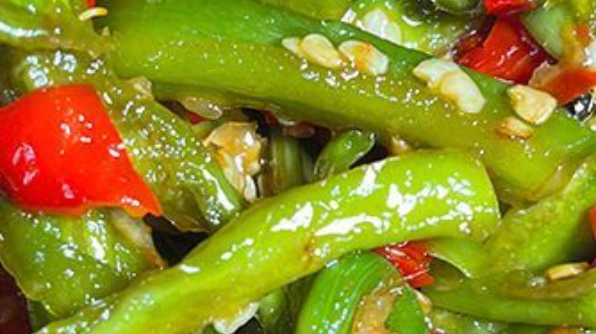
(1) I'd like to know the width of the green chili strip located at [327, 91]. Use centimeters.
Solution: 0.7 centimetres or so.
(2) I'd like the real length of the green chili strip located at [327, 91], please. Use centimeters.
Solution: Probably 3.6 centimetres.
